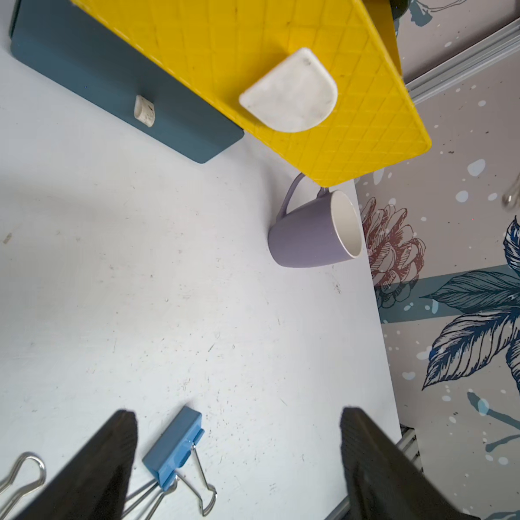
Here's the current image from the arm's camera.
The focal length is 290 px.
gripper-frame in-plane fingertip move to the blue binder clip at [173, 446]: 5.1 cm left / 14.0 cm down.
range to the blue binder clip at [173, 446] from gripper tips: 16.8 cm.
